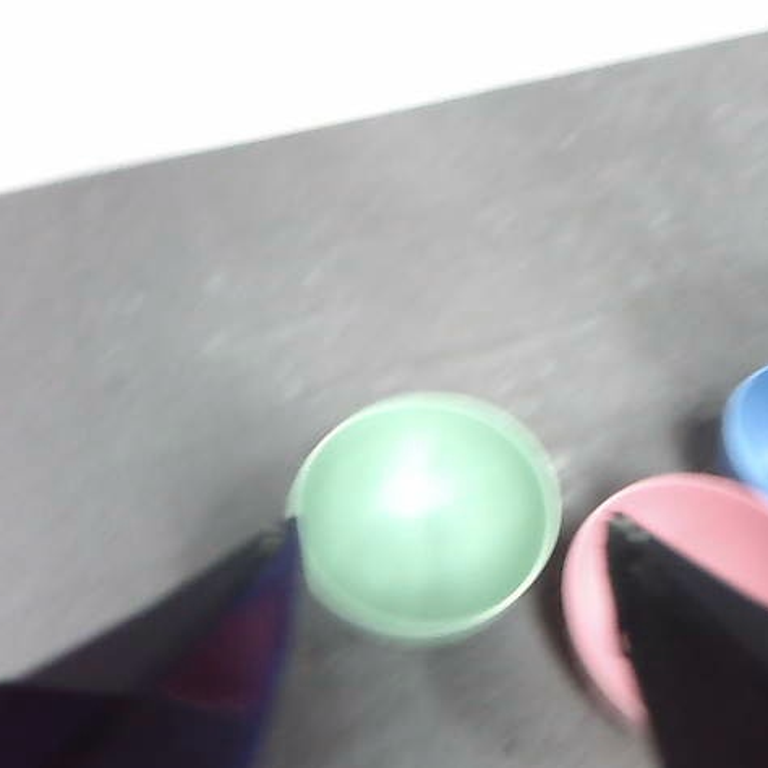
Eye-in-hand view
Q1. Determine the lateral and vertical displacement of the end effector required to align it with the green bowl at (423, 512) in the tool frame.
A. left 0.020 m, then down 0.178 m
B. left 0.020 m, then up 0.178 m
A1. A

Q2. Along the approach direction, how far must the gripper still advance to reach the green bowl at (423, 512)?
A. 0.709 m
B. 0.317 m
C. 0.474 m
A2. B

